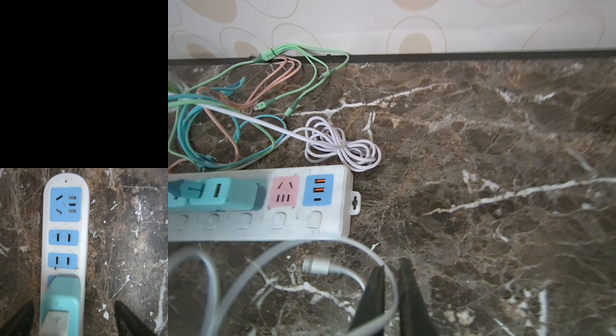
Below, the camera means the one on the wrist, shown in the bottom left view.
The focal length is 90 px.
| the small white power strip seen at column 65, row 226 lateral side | left |
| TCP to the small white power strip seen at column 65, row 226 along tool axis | 1.6 inches |
